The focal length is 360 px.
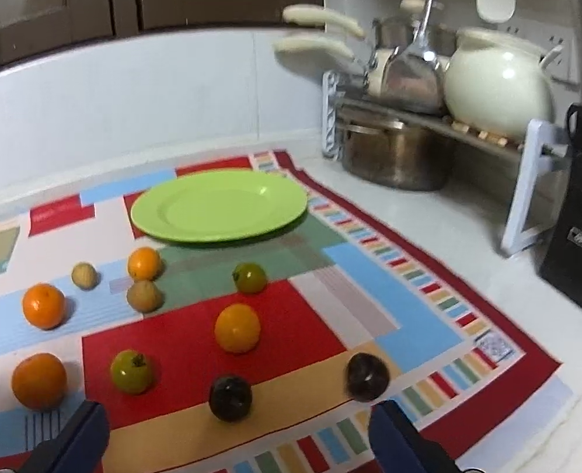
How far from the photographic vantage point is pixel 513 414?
197 mm

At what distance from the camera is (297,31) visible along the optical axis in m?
0.57

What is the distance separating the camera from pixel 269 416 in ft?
0.65

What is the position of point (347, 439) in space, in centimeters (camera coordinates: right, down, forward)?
(3.7, 11.6, 18.5)

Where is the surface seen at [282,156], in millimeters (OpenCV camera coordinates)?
(-12, -141, 622)

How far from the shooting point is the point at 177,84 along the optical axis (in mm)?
521

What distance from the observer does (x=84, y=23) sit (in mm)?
451

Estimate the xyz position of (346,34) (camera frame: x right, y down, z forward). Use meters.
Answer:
(0.118, -0.395, 0.617)

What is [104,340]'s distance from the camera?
246mm

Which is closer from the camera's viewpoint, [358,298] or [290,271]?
[358,298]

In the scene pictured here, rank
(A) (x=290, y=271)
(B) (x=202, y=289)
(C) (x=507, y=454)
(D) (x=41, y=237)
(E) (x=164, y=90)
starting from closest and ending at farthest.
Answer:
(C) (x=507, y=454), (B) (x=202, y=289), (A) (x=290, y=271), (D) (x=41, y=237), (E) (x=164, y=90)

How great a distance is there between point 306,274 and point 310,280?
0.033ft

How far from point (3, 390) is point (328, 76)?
0.64m

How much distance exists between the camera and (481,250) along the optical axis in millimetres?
400

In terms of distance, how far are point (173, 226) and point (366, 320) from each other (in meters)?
0.24

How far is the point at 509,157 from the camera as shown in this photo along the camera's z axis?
1.156 ft

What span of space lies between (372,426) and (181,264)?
0.928 feet

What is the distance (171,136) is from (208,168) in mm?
82

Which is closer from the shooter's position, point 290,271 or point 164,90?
point 290,271

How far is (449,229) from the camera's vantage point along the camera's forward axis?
442 mm

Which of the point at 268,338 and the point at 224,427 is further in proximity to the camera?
the point at 268,338

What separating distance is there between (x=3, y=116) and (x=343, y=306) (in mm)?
542

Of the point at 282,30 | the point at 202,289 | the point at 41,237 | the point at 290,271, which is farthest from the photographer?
the point at 282,30
